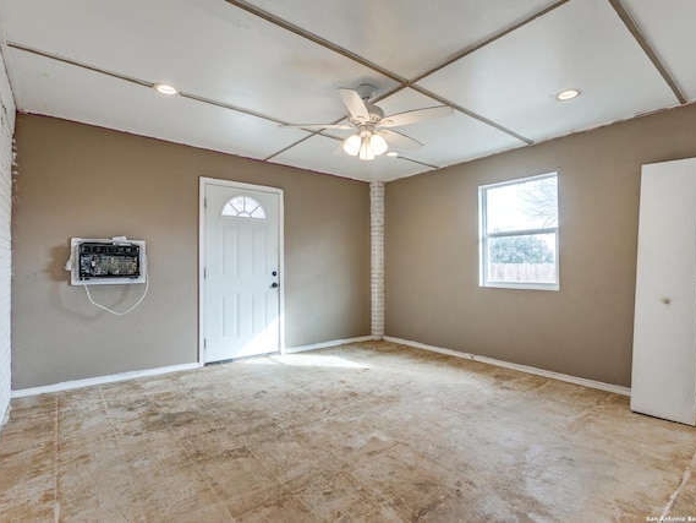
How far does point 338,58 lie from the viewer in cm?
249

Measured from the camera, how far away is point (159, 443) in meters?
2.57

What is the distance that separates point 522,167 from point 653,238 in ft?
5.15

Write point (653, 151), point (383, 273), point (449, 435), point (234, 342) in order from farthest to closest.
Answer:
point (383, 273), point (234, 342), point (653, 151), point (449, 435)

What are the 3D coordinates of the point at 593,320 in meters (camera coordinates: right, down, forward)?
(2.46, 0.59, 3.66)

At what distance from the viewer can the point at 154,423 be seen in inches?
115

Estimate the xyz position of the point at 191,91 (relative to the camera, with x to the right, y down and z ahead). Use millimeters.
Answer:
(-1250, -1362, 3042)

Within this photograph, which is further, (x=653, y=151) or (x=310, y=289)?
(x=310, y=289)

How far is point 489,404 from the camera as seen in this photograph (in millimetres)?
3200

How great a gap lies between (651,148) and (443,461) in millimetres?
3242

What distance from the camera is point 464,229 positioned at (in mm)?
4863

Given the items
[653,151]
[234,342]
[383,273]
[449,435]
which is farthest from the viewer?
[383,273]

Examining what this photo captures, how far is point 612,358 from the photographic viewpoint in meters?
3.52

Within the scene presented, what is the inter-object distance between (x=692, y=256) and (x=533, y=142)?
189cm

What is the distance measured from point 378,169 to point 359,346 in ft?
8.58

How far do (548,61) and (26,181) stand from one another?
4.47 meters

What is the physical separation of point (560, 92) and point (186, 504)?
12.3 feet

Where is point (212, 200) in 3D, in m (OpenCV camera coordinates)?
(-1.63, -0.74, 4.57)

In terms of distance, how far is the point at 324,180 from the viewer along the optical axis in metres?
5.62

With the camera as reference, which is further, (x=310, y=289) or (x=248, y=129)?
(x=310, y=289)

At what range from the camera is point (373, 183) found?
6.06m

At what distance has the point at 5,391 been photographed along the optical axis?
3086 mm

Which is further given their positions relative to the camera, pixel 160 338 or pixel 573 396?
pixel 160 338
